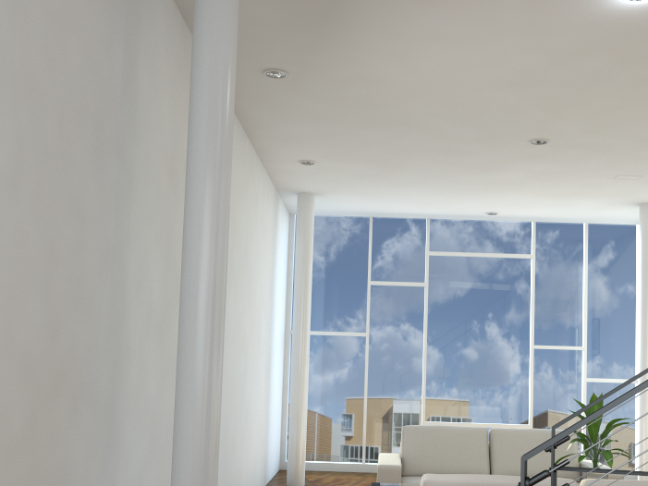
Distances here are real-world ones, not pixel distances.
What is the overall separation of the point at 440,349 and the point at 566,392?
1.25 meters

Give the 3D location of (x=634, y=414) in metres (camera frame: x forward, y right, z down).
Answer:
(7.46, 2.91, 1.60)

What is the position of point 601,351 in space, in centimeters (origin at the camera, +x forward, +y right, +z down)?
(756, 261, 102)

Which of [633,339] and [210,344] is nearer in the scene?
[210,344]

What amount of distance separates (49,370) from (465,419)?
5.94 m

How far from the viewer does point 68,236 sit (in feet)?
7.36

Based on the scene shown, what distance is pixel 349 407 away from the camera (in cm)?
761

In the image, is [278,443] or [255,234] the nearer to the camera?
[255,234]

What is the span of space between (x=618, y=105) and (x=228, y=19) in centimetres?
242

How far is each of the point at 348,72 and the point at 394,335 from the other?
4067 mm

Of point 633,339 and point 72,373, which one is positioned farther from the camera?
point 633,339

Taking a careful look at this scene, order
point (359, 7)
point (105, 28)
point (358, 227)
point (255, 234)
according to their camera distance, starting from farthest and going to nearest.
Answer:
point (358, 227) → point (255, 234) → point (359, 7) → point (105, 28)

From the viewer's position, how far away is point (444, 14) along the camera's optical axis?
10.9 ft

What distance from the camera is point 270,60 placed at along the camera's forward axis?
12.9 ft

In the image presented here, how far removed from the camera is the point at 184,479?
2.55m

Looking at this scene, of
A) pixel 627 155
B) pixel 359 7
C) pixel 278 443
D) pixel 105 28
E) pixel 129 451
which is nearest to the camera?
pixel 105 28

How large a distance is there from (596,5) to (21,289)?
2376mm

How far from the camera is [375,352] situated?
7673 mm

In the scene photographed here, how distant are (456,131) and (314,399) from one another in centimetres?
356

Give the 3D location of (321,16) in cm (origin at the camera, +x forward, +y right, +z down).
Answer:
(341, -1, -92)

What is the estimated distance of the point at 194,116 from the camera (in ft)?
8.98

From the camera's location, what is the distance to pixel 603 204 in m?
6.83

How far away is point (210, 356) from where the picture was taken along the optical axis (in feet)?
8.60
